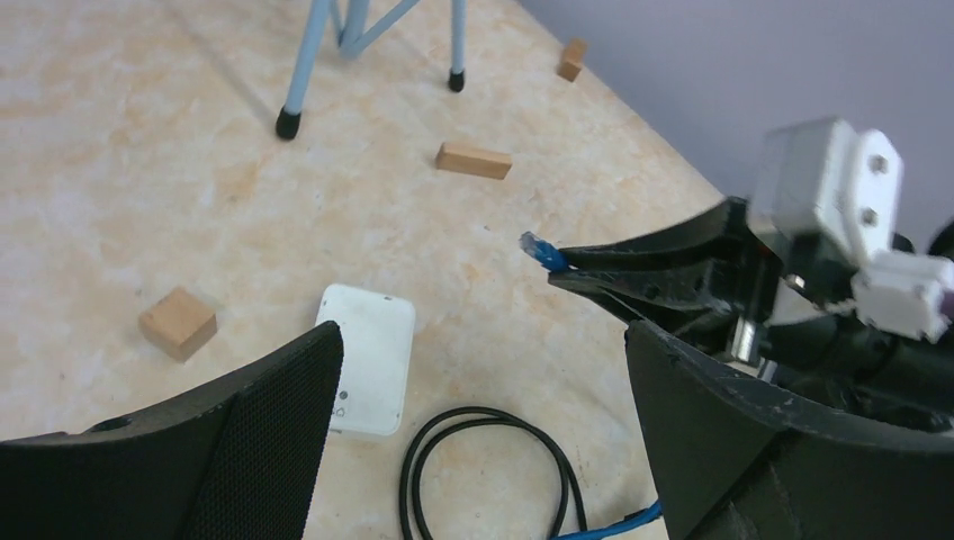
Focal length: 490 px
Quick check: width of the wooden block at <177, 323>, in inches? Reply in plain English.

My estimate is 1.5 inches.

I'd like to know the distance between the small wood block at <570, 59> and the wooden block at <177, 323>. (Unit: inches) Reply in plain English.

They're about 23.7 inches apart.

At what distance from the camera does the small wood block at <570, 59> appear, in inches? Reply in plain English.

That's 27.1 inches.

